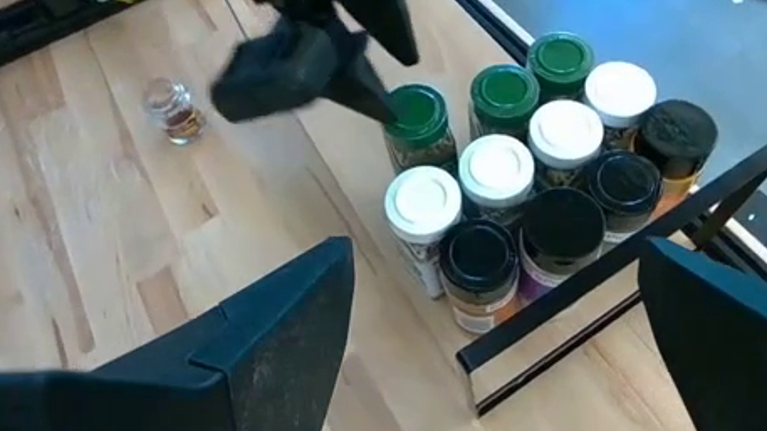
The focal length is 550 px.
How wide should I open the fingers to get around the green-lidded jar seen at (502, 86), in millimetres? ~43 mm
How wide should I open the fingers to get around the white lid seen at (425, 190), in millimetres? ~44 mm
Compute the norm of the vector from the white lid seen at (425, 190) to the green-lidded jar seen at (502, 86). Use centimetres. ~9.0 cm
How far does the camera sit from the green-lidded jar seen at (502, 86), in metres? ~0.354 m
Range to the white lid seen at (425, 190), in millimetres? ~316 mm
